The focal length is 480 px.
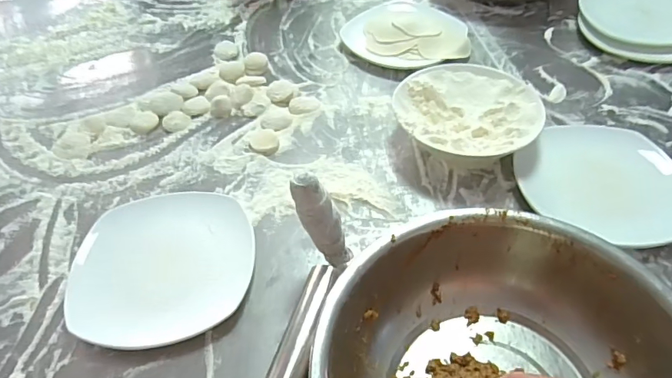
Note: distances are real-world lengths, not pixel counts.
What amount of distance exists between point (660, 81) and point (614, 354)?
459 millimetres

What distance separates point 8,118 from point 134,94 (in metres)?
0.17

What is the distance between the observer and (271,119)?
64.4 centimetres

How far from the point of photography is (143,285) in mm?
471

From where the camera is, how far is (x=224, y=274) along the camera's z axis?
478 mm

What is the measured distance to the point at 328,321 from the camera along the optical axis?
1.187 feet

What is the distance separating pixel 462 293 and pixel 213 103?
418 mm

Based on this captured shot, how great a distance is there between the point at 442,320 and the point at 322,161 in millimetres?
243

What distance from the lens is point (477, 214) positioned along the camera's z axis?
0.42 metres

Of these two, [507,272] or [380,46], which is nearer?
[507,272]

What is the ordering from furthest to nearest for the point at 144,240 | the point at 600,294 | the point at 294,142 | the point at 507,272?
the point at 294,142, the point at 144,240, the point at 507,272, the point at 600,294

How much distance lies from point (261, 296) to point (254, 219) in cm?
10.0

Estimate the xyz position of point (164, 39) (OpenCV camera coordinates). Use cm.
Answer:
(-28.8, -25.2, 80.4)

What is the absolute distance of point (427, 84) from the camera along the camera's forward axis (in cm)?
60.1

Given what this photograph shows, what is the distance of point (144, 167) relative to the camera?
60.1 cm

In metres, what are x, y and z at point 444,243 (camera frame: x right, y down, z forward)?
(0.097, 0.049, 0.428)

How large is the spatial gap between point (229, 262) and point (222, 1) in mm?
594

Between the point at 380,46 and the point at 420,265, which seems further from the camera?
the point at 380,46

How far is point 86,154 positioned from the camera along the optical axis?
0.62m

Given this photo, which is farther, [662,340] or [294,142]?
[294,142]

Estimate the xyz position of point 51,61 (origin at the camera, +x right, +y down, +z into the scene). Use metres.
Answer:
(-0.457, -0.206, 0.768)

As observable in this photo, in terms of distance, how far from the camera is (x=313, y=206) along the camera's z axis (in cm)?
41.0

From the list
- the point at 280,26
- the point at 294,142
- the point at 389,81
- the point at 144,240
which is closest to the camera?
the point at 144,240
